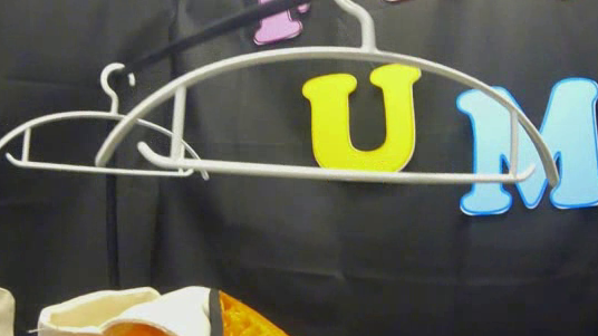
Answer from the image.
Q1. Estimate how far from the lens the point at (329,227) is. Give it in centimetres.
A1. 89.4

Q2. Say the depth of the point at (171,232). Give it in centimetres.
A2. 107.4

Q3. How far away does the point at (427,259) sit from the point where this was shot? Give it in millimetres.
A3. 777

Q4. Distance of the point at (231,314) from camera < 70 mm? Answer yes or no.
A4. no

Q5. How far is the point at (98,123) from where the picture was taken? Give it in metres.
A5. 0.902

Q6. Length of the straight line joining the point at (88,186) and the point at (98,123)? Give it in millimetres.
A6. 216

